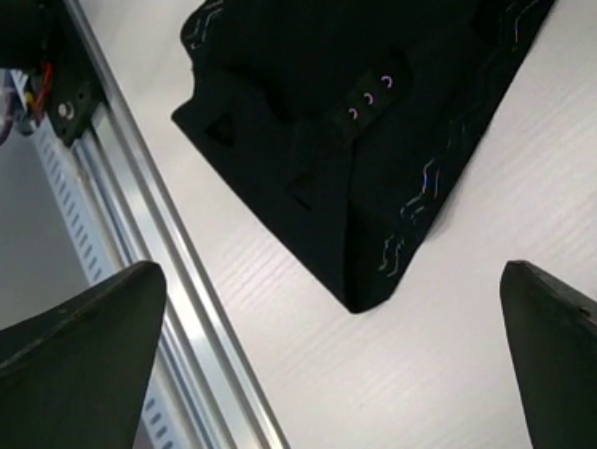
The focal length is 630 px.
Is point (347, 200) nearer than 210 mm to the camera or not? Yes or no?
no

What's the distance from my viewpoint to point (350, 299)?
302 mm

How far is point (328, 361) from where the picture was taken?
333 mm

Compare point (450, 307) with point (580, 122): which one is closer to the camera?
point (580, 122)

